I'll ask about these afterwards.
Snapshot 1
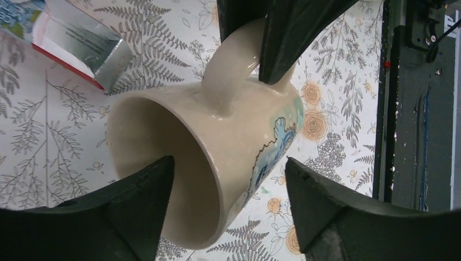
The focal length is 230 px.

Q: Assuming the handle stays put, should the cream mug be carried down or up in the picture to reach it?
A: Up
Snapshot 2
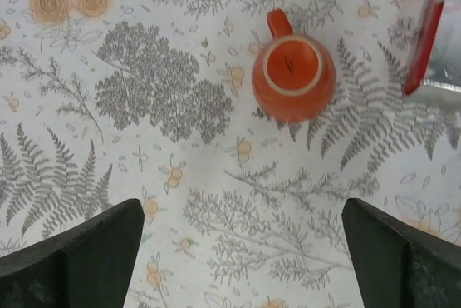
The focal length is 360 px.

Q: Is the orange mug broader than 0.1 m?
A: No
